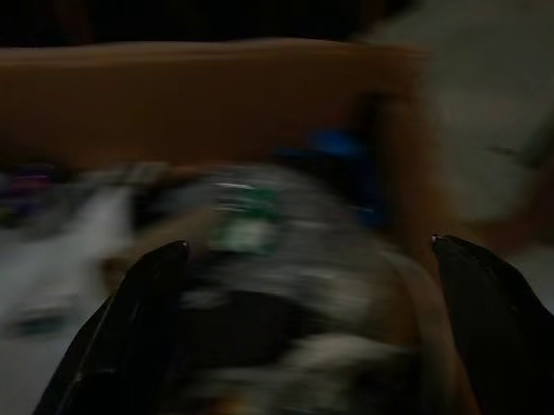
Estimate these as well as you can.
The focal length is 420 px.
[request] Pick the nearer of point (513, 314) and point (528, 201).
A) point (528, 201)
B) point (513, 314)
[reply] B) point (513, 314)
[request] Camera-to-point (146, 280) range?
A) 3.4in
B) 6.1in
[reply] A) 3.4in
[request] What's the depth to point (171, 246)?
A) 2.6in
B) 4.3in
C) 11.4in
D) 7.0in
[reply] B) 4.3in
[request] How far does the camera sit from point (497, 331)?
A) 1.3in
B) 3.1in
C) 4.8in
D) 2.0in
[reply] B) 3.1in
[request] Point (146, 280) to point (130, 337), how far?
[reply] 0.6in.
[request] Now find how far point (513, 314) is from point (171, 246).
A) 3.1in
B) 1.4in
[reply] A) 3.1in
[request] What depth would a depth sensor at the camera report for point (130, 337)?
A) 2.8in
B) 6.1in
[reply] A) 2.8in
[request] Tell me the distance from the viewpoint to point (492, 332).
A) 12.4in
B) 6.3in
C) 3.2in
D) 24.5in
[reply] C) 3.2in
